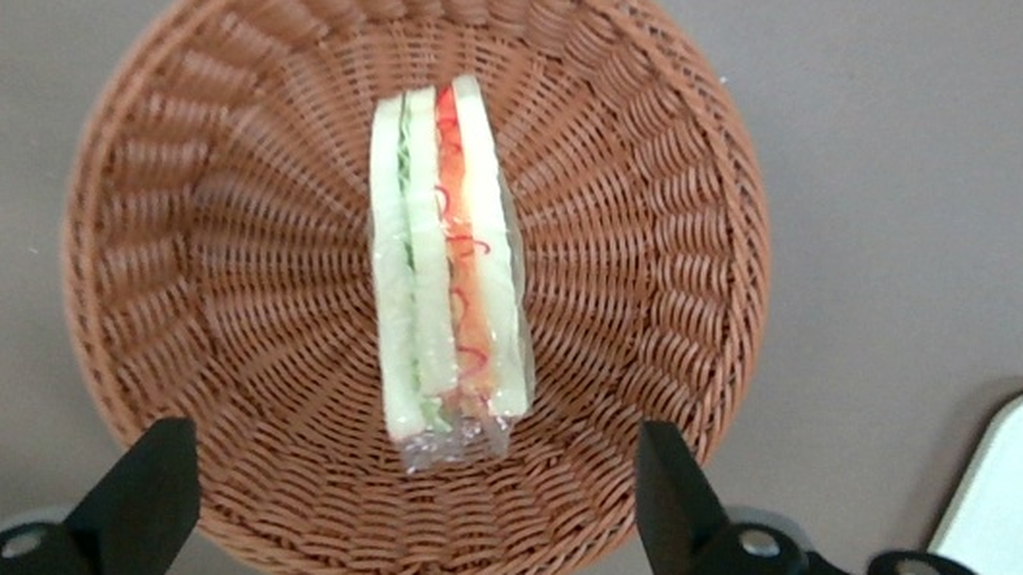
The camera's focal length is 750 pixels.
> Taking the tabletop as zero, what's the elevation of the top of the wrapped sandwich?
about 133 mm
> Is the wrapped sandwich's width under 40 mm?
no
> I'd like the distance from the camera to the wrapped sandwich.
about 245 mm
